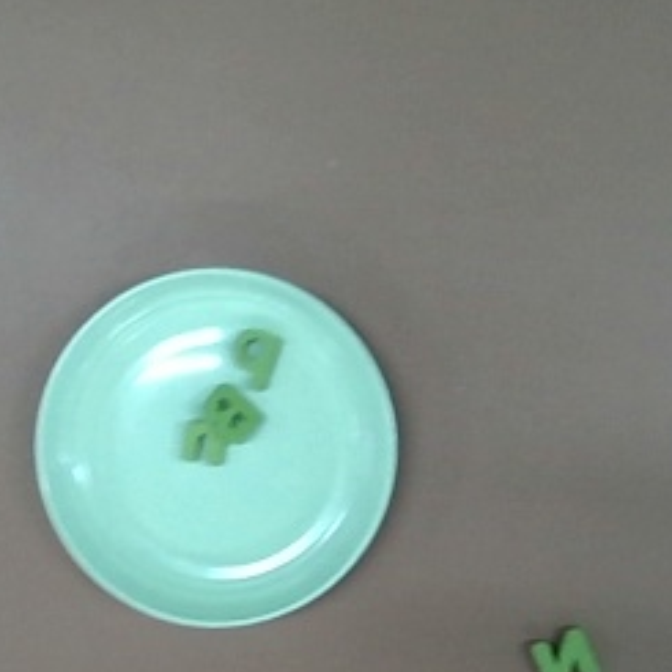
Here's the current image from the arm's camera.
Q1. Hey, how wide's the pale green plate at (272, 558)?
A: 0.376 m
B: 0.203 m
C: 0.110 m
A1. B: 0.203 m

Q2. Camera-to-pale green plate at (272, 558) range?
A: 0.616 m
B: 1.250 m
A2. A: 0.616 m

